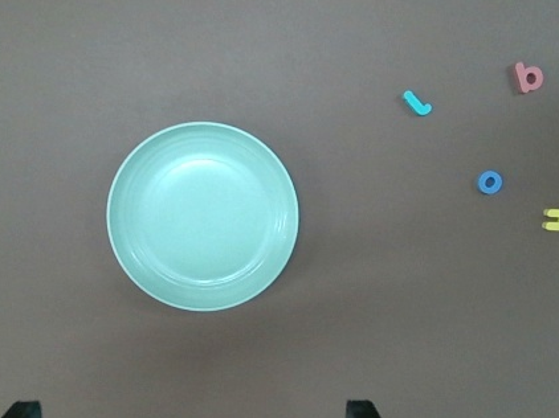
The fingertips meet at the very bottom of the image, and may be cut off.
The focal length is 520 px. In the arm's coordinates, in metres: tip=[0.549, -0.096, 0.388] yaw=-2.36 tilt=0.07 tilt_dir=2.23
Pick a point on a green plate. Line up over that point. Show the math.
Green plate: at (203, 217)
Going straight down, the gripper lands at: (221, 218)
Error right in the picture: about -0.020 m
Error up in the picture: about 0.001 m
Picture right, in the arm's axes = (cos(yaw), sin(yaw)) = (cos(-2.36), sin(-2.36)) = (-0.710, -0.704)
Picture up, in the arm's axes = (-sin(yaw), cos(yaw)) = (0.704, -0.710)
Move = error right * picture right + error up * picture up = -0.020 * (-0.710, -0.704) + 0.001 * (0.704, -0.710) = (0.015, 0.013) m
Goal = tip + move = (0.549, -0.096) + (0.015, 0.013) = (0.564, -0.083) m
Distance to move = sqrt(0.015^2 + 0.013^2) = 0.01985 m
Lined up already (within 0.02 m)? 0.01985 < 0.02, so yes
